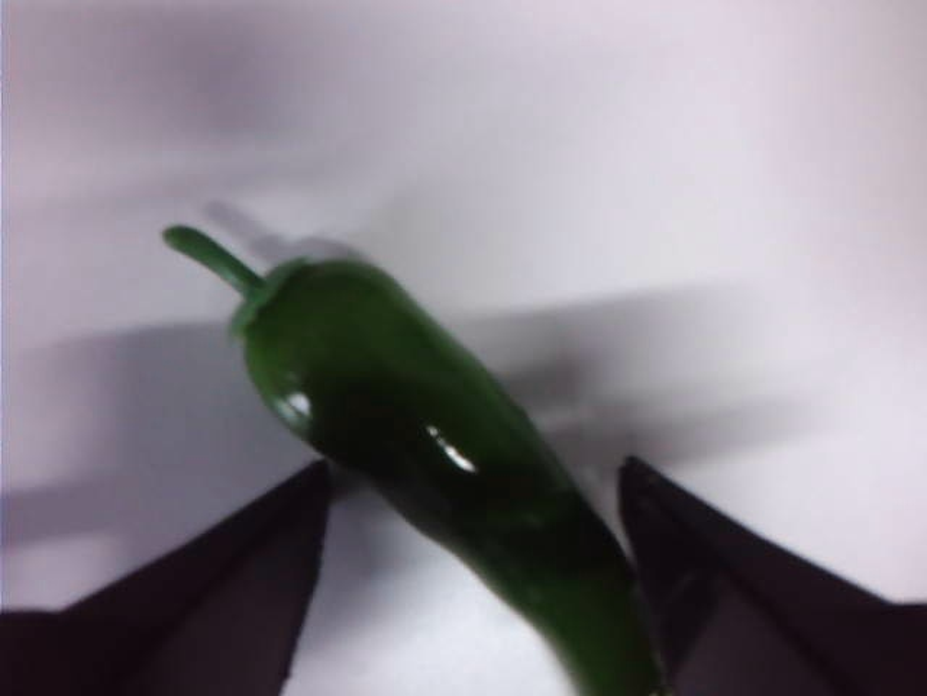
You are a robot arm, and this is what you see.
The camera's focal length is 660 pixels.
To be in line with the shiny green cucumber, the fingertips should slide 0.9 cm to the left.
